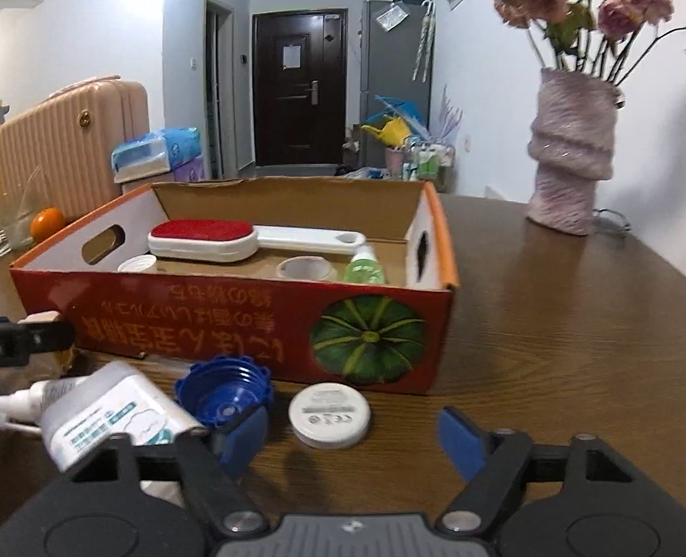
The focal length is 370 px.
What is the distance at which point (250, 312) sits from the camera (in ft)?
0.612

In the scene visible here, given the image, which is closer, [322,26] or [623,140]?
[623,140]

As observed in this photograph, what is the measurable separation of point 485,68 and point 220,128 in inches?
117.09

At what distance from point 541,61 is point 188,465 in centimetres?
61.8

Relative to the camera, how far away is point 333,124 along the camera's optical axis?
4.446 m

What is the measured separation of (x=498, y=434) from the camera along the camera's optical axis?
0.283 ft

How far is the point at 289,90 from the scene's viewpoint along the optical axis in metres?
4.247

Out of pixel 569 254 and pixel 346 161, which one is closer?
pixel 569 254

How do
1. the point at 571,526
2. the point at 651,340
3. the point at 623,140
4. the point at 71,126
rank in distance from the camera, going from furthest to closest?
the point at 623,140, the point at 71,126, the point at 651,340, the point at 571,526

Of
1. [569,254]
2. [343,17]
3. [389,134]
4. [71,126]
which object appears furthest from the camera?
[343,17]

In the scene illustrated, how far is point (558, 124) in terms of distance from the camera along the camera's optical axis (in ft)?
1.354

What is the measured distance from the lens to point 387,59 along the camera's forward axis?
2552mm

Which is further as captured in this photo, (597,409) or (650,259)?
(650,259)

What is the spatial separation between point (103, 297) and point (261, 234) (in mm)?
182

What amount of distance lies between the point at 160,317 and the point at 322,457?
0.122m

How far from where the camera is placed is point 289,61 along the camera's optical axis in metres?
4.071

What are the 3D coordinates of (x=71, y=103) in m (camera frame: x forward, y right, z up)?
(0.418, -0.422, 0.291)

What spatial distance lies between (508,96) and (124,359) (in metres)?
1.421

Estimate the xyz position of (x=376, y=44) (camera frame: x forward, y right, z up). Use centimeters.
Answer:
(249.8, 24.0, 186.0)

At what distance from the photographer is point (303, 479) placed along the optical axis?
152 mm

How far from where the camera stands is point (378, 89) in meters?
2.669

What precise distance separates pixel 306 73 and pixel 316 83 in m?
0.192

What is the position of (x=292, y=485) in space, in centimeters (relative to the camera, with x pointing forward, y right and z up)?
(14.8, -2.4, -9.3)
